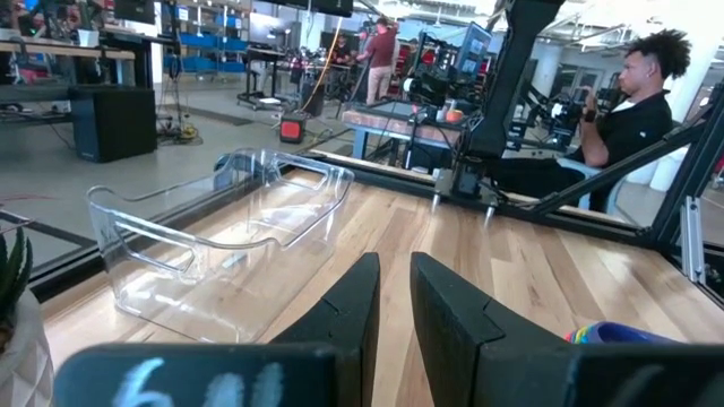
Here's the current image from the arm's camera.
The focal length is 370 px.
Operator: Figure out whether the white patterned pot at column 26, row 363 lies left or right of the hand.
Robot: Looks like left.
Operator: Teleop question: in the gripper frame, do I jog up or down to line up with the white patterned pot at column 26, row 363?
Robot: You'd move down.
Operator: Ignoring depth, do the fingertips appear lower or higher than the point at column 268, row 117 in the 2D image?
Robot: The fingertips are lower in the 2D image.
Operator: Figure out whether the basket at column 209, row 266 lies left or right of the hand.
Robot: Looks like left.
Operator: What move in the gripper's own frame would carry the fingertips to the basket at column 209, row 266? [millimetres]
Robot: It's 130 millimetres to the left, 85 millimetres down and 153 millimetres forward in the gripper's frame.
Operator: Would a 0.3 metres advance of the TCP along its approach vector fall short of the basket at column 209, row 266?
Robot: no
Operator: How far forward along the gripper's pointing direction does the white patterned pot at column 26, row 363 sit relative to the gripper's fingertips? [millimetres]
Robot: Approximately 12 millimetres.
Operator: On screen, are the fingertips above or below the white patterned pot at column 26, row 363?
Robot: In the image, the fingertips are above the white patterned pot at column 26, row 363.
